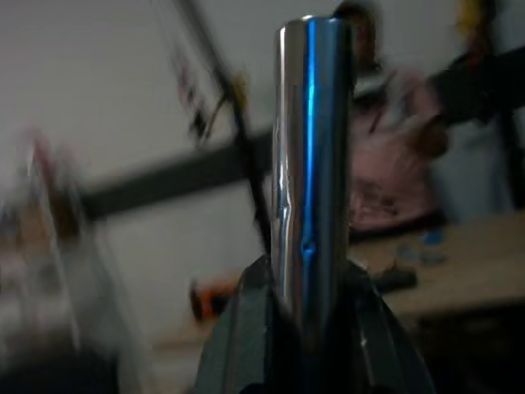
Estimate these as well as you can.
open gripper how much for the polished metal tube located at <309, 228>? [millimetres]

16 mm

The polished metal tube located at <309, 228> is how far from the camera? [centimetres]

7.7 cm

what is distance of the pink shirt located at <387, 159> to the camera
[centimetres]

110.5 cm

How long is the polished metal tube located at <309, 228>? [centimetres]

6.9 cm

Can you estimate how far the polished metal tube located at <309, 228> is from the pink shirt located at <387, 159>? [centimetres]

109.7 cm

